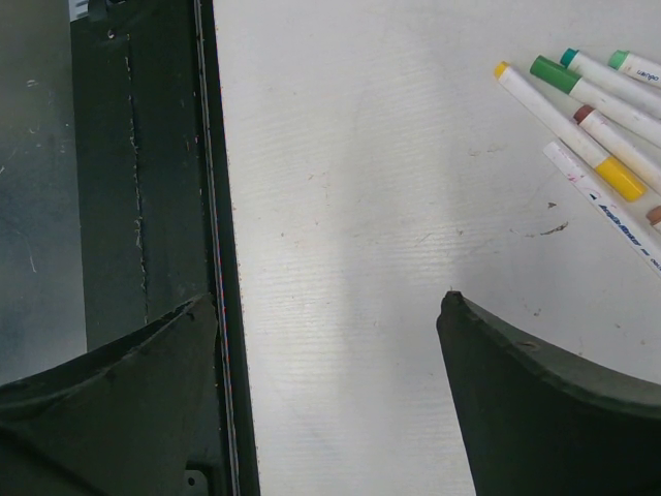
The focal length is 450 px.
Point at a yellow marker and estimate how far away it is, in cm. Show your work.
Position in the image: (589, 150)
Edges: (498, 65), (640, 196)
Span in pixels = sqrt((640 - 498)^2 + (196 - 65)^2) = 193 px
True span: about 12.3 cm
Depth = focal length * true span / span in pixels = 450 * 12.3 / 193 = 28.7 cm
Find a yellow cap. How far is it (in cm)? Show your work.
Position in the image: (610, 169)
Edges: (603, 162), (640, 197)
Span in pixels = sqrt((640 - 603)^2 + (197 - 162)^2) = 51 px
True span: about 3.0 cm
Depth = focal length * true span / span in pixels = 450 * 3.0 / 51 = 26.5 cm
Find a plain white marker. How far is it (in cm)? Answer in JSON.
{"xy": [598, 193], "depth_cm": 27.6}
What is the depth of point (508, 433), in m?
0.094
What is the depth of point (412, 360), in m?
0.316
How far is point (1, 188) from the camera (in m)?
0.440
